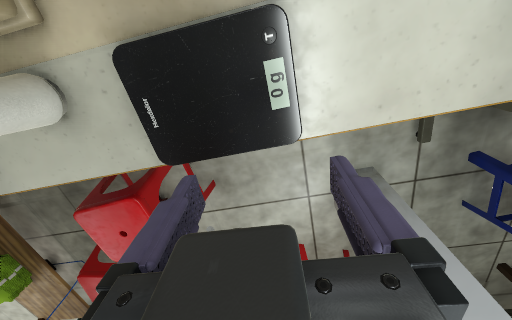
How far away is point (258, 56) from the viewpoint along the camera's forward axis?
0.843 feet

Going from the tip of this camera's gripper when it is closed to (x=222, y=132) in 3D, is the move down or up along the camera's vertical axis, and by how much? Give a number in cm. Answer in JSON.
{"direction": "up", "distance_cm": 5.5}

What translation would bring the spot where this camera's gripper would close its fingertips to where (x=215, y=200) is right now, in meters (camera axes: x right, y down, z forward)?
(-0.257, 0.236, 1.177)

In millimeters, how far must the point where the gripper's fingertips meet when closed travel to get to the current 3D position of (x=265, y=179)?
1098

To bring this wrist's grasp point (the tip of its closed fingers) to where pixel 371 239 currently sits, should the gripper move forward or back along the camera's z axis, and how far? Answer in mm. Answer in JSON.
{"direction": "back", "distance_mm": 73}

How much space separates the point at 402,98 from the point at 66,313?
2.408m

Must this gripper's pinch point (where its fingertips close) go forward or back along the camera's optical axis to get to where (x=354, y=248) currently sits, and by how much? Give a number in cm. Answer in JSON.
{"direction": "back", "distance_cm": 5.0}

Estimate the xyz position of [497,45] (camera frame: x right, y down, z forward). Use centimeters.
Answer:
(29.1, -13.8, 25.8)

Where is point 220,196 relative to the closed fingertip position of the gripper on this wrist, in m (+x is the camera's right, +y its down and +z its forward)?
(-0.224, 0.208, 1.161)

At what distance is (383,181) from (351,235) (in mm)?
1106

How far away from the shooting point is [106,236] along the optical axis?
801 mm

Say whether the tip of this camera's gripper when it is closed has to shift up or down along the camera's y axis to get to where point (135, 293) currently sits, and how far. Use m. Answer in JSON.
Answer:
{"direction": "down", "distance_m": 0.026}

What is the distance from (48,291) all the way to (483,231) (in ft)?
9.562

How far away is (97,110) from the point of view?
0.314 m

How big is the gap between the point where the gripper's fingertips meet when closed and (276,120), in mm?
154

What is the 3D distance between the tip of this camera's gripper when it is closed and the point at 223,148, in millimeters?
169

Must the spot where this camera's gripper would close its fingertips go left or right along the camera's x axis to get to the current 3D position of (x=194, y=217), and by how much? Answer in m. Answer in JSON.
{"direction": "left", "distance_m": 0.047}

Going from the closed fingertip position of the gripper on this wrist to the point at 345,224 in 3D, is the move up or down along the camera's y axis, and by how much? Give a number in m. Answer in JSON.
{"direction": "down", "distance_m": 0.020}

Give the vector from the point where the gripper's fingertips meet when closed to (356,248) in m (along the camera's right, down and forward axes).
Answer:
(0.044, 0.028, -0.051)

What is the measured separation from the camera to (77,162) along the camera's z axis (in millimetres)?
356
